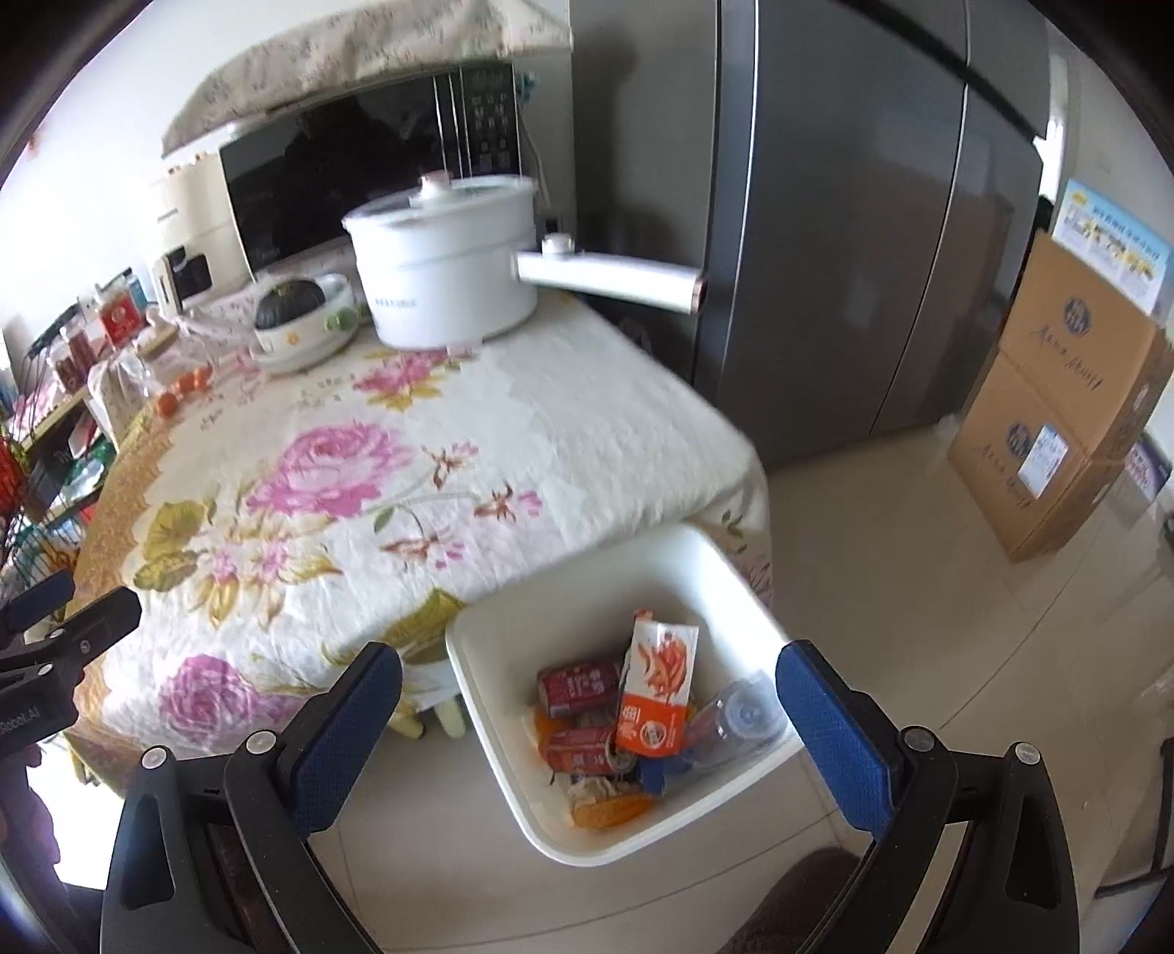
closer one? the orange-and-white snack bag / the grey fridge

orange-and-white snack bag

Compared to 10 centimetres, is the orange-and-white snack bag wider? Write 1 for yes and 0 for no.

0

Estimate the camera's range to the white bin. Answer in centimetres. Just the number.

42.3

